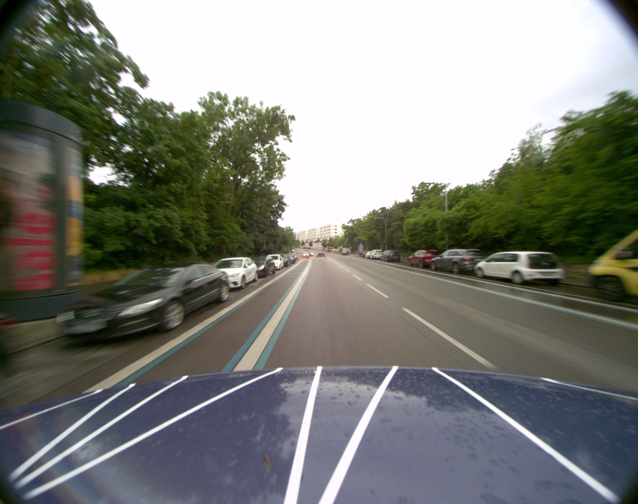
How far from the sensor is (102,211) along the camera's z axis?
12.3 metres

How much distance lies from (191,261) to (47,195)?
15.9 m

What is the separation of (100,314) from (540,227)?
758 inches

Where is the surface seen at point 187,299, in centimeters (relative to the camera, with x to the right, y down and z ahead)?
(-328, 110, 553)

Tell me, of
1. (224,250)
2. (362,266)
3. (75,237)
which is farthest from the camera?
(224,250)

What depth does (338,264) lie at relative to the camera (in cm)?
2771

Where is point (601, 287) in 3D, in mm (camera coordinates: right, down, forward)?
(8423, 981, 6706)

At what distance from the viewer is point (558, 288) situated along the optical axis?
31.5ft

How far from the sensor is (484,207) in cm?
1801

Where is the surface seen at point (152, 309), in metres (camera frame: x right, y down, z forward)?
(-3.26, 1.07, 4.36)

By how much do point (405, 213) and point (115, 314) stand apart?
3817 centimetres

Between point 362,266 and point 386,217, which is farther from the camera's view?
point 386,217

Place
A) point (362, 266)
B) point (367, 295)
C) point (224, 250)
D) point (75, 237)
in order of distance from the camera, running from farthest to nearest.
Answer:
1. point (224, 250)
2. point (362, 266)
3. point (367, 295)
4. point (75, 237)

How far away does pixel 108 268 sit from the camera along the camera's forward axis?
12.9 m

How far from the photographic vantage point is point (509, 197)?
600 inches

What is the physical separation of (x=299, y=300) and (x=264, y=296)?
5.59 feet

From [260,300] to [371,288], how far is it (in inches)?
186

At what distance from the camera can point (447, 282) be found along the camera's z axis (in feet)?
38.2

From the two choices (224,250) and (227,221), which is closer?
(227,221)

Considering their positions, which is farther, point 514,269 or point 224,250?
point 224,250

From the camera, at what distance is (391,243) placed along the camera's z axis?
46282mm

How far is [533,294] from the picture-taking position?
27.2ft

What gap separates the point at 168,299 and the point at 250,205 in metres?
33.2
